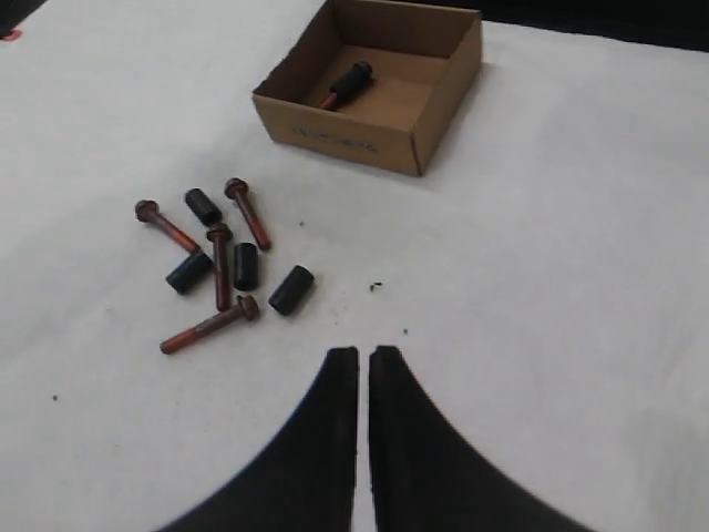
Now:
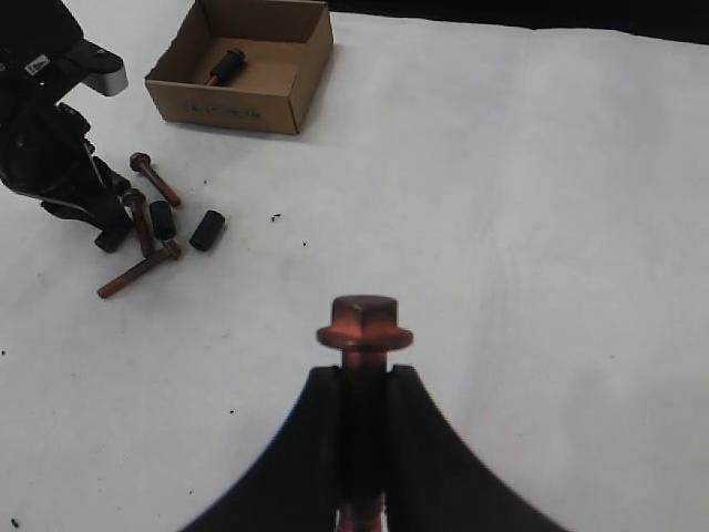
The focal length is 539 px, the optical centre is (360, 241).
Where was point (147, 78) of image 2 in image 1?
[256, 92]
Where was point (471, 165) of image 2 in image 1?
[654, 254]
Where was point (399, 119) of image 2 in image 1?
[556, 172]
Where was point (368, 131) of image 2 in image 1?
[511, 184]
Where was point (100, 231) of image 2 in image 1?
[178, 265]
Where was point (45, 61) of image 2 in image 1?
moved
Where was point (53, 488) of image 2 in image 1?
out of view
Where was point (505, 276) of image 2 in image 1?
[689, 441]
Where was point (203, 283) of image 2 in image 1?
[275, 357]
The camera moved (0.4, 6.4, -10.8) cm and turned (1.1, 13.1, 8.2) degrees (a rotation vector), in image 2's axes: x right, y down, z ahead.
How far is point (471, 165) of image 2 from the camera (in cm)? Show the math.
In image 1: (654, 254)
Lens distortion: small
With the camera's turn undone = (654, 254) rotated by (-1.1, -13.1, -8.2) degrees = (510, 233)
Shift in y = 233 − 165 = 68 px
Pixels from centre = 233 − 241 = -8 px
Depth = (focal length × move down − pixels from centre × move ahead) ÷ shift = (539 × 6.4 − (-8) × (-10.8)) ÷ 68 = (3449.6 − 86.4) ÷ 68 = 3363.2 ÷ 68 = 49.5 cm
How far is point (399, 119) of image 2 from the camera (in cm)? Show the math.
In image 1: (556, 172)
Lens distortion: small
With the camera's turn undone = (556, 172) rotated by (-1.1, -13.1, -8.2) degrees = (415, 169)
Shift in y = 169 − 119 = 50 px
Pixels from centre = 169 − 241 = -72 px
Depth = (focal length × move down − pixels from centre × move ahead) ÷ shift = (539 × 6.4 − (-72) × (-10.8)) ÷ 50 = (3449.6 − 777.6) ÷ 50 = 2672 ÷ 50 = 53.4 cm
